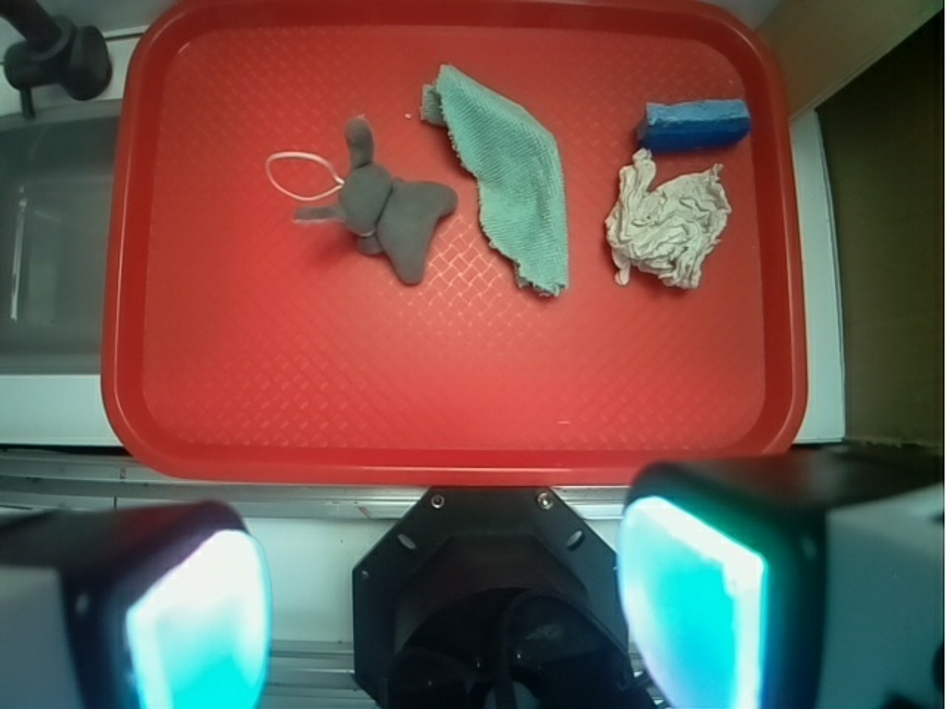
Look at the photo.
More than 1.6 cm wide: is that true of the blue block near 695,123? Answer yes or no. yes
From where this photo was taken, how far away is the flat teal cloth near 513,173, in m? It's about 0.281 m away.
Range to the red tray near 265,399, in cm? It's about 29.4 cm away.
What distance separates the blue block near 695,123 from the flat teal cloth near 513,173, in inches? They're about 4.4 in apart.
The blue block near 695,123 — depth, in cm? I'd estimate 27.7 cm.
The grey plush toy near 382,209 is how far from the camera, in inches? The camera is 10.5 in from the grey plush toy near 382,209.
